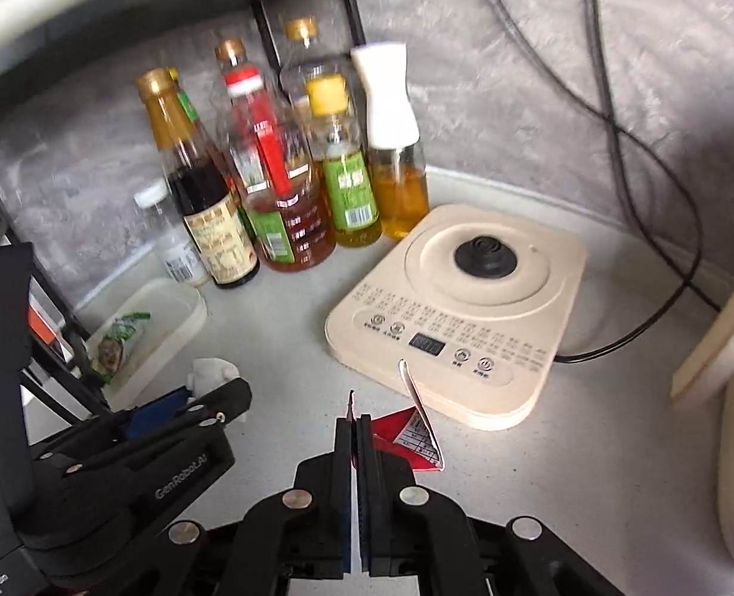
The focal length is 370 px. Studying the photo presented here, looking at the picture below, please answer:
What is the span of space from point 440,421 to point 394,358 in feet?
0.175

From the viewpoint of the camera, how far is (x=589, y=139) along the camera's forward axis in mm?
260

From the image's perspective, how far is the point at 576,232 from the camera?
310 millimetres

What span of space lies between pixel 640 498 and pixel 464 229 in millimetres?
279

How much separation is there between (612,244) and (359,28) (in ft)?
1.073

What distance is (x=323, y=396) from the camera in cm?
26.5

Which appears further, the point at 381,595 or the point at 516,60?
the point at 516,60

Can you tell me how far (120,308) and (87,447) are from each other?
1.015ft

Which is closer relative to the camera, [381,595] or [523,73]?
[381,595]

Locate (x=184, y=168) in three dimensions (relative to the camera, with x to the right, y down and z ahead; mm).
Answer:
(-168, -126, 299)

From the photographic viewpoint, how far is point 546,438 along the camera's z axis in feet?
0.683

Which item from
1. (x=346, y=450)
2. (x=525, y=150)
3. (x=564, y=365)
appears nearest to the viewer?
(x=346, y=450)

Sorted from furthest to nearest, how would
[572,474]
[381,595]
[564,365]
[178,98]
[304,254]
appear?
[304,254], [178,98], [564,365], [572,474], [381,595]

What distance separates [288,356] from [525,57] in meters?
0.338

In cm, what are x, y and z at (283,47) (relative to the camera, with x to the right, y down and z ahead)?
(-10.4, -33.5, 39.3)

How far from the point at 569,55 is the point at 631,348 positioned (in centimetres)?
24.7

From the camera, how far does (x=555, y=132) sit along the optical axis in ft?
0.917

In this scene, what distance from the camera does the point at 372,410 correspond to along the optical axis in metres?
0.247

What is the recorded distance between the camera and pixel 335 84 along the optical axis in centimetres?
28.7

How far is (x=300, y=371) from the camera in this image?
286mm

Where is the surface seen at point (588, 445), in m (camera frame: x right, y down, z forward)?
(0.150, 0.094, 0.197)

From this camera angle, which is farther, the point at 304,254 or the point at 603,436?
the point at 304,254

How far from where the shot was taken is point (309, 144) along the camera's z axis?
13.17 inches
